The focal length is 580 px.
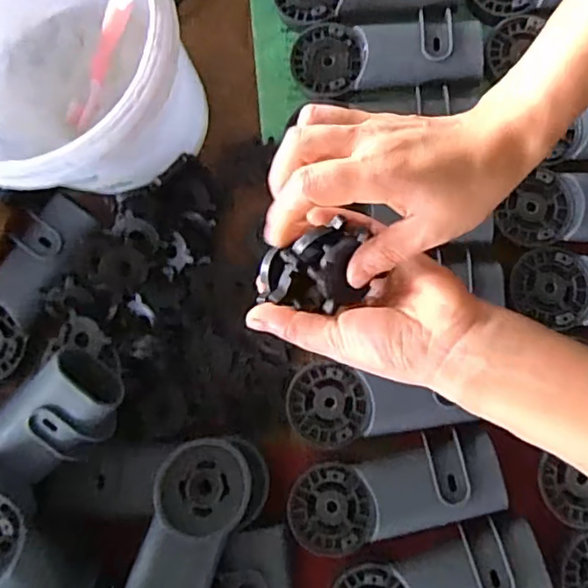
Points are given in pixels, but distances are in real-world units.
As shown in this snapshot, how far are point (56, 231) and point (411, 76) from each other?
0.316 m

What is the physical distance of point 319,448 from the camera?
48.2cm

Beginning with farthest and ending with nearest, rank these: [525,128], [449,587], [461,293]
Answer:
1. [449,587]
2. [461,293]
3. [525,128]

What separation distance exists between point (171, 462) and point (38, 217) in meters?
0.222

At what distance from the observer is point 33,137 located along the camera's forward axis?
18.51 inches

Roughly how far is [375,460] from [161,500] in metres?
0.158

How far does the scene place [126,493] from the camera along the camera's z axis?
0.488 m

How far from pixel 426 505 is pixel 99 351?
10.91 inches

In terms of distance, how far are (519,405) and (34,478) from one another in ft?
1.152

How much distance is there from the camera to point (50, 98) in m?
0.480

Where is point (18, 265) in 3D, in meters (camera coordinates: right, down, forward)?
(-0.218, -0.028, 0.495)

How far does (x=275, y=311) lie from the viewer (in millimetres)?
331

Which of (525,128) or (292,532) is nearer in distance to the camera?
(525,128)

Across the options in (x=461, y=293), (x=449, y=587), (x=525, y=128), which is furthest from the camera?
(x=449, y=587)

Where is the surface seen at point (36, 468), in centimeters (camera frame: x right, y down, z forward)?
(-18.2, 11.9, 46.7)

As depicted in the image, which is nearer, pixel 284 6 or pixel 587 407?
pixel 587 407

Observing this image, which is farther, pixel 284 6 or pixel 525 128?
pixel 284 6

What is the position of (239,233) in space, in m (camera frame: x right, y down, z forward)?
(-0.045, -0.054, 0.501)

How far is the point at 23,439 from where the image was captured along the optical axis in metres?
0.445

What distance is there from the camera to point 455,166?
273 millimetres

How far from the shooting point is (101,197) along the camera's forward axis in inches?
19.20

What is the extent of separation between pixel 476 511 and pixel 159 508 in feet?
0.754

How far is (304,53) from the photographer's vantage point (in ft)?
1.579
